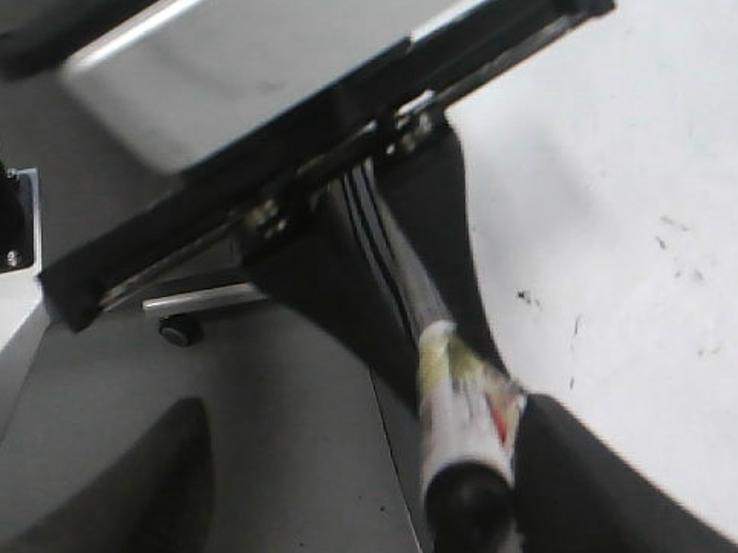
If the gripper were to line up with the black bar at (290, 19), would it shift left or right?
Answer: left
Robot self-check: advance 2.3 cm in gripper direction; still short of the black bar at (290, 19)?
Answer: no
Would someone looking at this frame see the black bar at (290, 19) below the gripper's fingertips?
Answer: no
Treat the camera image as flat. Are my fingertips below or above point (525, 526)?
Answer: above
